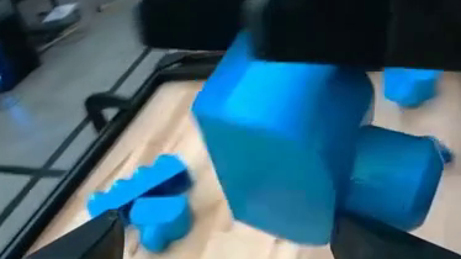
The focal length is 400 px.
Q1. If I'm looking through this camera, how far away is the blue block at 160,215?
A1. roughly 0.453m

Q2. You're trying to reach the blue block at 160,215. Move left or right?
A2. left

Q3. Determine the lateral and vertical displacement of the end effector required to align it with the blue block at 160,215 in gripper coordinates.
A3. 0.046m to the left, 0.159m down

